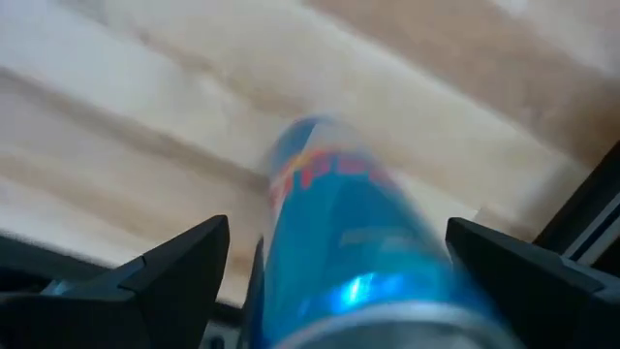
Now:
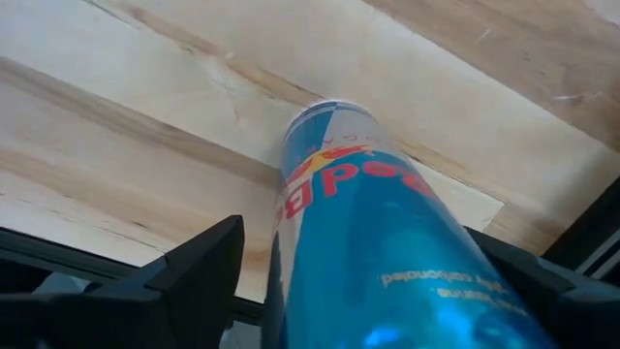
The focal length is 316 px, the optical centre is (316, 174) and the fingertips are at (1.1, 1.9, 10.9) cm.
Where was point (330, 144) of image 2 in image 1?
[311, 149]
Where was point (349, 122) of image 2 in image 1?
[333, 131]
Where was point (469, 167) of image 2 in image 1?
[447, 178]
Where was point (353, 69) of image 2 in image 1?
[339, 87]
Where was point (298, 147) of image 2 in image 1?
[284, 153]
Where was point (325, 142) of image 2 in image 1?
[307, 148]
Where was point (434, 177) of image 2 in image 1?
[416, 187]
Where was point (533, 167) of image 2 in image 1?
[501, 178]
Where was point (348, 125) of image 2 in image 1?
[329, 133]
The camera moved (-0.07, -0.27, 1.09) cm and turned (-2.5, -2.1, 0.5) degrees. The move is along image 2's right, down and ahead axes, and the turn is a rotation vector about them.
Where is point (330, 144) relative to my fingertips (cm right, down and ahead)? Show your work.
Match in image 1: (311, 149)
Lens distortion: small
Corrected for the turn = (311, 149) rotated by (2.5, 2.1, -0.5) degrees = (322, 135)
Shift in y = 135 - 144 = -9 px, too small to triangulate
Depth by eye ≈ 10.0 cm
Right of the camera = (x - centre x) * depth / focal length = (330 - 316) * 10.0 / 316 = 0.4 cm
Down from the camera = (y - centre y) * depth / focal length = (144 - 174) * 10.0 / 316 = -0.9 cm
Offset = (right, down, depth) - fingertips = (0.4, -0.9, 10.0) - (1.1, 1.9, 10.9) = (-0.7, -2.8, -0.9) cm
Would closing now pinch that exact spot? no
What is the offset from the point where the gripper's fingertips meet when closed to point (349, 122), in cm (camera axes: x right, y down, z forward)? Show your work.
Match in image 1: (333, 131)
Lens distortion: small
Corrected for the turn = (333, 131) rotated by (2.5, 2.1, -0.5) degrees = (344, 117)
Shift in x = 344 - 349 = -5 px, too small to triangulate
Depth by eye ≈ 12.0 cm
Right of the camera = (x - centre x) * depth / focal length = (349 - 316) * 12.0 / 316 = 1.3 cm
Down from the camera = (y - centre y) * depth / focal length = (122 - 174) * 12.0 / 316 = -2.0 cm
Offset = (right, down, depth) - fingertips = (1.3, -2.0, 12.0) - (1.1, 1.9, 10.9) = (0.2, -3.9, 1.1) cm
Would closing now pinch that exact spot? no
